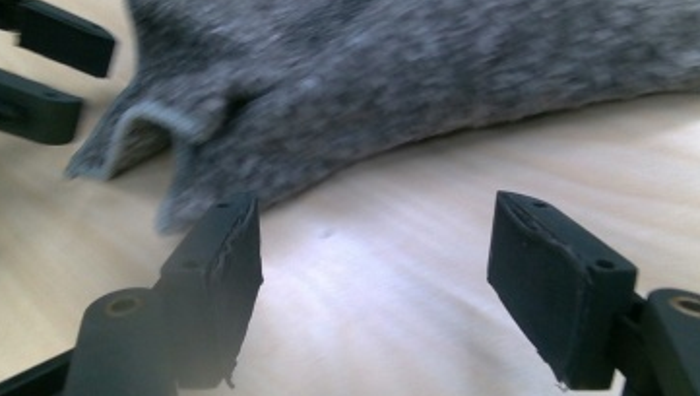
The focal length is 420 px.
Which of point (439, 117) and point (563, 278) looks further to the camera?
point (439, 117)

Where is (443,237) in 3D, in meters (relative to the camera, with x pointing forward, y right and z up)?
(0.153, 0.033, -0.014)

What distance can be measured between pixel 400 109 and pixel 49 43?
176mm

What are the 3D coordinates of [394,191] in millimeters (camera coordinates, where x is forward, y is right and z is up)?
(166, 17, 3)

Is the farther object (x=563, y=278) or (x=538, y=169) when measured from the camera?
(x=538, y=169)

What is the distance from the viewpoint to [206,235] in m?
0.079

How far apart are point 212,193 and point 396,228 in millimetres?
72

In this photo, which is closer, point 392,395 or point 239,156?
point 392,395

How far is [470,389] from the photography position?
12.7cm

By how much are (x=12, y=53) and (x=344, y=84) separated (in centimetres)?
25.3

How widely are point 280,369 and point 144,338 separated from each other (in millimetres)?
87

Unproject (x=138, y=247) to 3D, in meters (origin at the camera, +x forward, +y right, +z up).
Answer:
(0.170, -0.087, -0.020)

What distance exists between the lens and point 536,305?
0.083 meters

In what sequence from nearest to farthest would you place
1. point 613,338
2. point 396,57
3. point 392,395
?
point 613,338 < point 392,395 < point 396,57

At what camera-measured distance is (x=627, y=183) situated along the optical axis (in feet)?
0.500

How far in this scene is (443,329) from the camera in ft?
0.450

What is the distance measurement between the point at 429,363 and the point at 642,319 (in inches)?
3.03

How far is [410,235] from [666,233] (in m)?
0.084

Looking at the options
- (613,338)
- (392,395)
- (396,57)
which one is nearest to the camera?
(613,338)

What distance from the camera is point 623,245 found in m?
0.141

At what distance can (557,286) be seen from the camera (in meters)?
0.076

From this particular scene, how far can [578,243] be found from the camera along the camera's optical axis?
76 mm

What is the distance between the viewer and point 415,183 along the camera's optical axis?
16.7 cm
